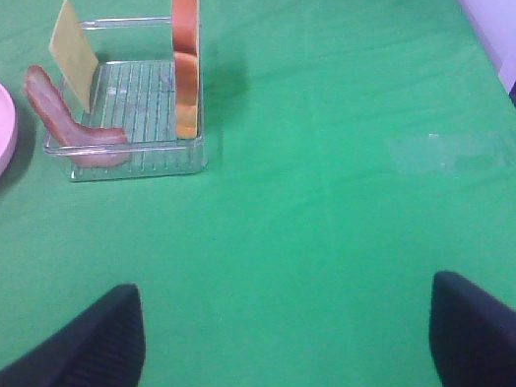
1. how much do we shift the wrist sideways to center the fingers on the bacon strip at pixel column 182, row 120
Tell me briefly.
Close to 8 cm to the left.
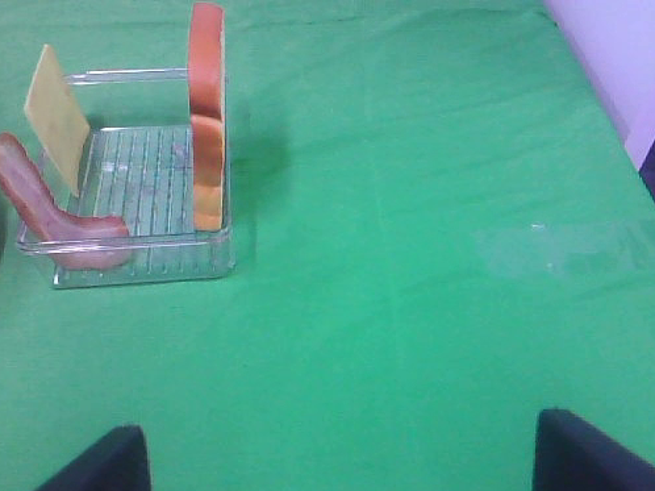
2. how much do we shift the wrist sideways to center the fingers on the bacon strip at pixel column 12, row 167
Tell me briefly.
Close to 19 cm to the left.
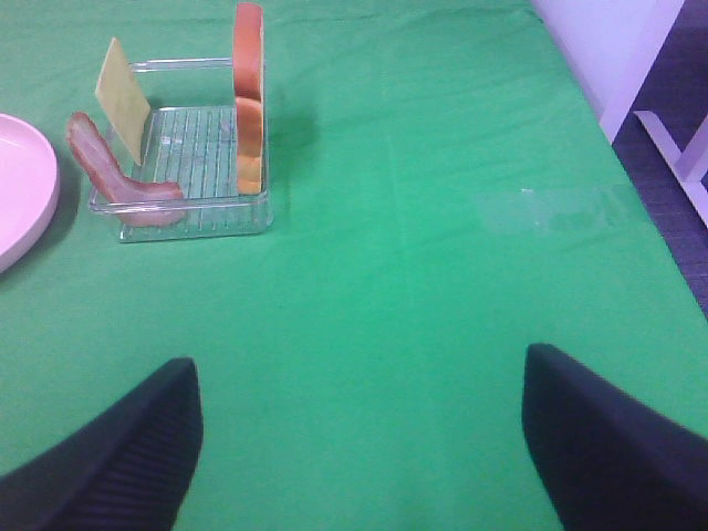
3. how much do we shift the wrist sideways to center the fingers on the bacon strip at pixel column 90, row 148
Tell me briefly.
Close to 19 cm to the left.
